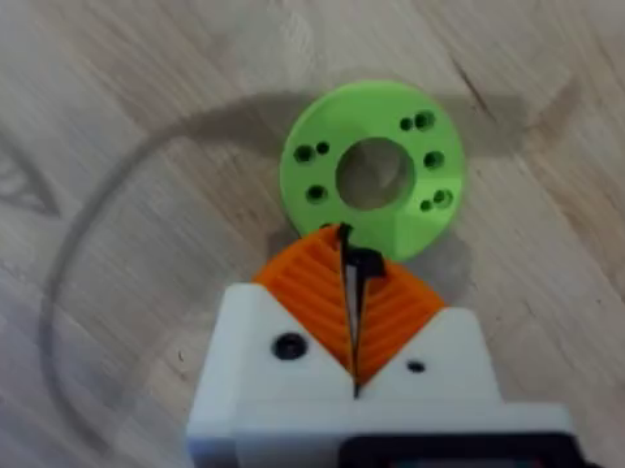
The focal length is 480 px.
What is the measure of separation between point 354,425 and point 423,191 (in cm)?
13.6

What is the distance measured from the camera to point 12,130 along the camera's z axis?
0.734 feet

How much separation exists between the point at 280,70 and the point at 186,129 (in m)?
0.052

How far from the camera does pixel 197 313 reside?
9.76 inches

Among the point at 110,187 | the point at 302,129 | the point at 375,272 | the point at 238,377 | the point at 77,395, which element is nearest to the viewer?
the point at 238,377

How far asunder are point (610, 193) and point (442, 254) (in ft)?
0.321

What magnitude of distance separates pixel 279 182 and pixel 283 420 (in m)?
0.125

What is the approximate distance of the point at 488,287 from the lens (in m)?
0.254

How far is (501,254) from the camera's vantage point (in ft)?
0.822

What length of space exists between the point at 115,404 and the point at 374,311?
16.5 cm

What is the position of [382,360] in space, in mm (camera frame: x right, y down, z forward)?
(22, 40, 149)

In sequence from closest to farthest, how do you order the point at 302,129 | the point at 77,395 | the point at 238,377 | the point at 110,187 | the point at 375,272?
the point at 238,377
the point at 375,272
the point at 302,129
the point at 110,187
the point at 77,395

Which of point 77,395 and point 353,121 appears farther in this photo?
point 77,395

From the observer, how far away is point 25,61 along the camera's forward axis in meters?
0.218

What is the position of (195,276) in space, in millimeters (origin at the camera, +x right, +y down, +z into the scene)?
(-58, 21, 243)

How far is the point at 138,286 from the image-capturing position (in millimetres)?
243

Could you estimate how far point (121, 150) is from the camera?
0.228 metres

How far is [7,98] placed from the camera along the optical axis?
0.724 feet

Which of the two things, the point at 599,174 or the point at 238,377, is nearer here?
the point at 238,377

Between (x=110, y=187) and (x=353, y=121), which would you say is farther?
(x=110, y=187)

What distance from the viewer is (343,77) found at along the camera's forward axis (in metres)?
0.226

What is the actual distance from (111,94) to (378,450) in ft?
0.632

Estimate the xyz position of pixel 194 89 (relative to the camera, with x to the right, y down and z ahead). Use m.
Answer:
(-0.054, -0.067, 0.224)
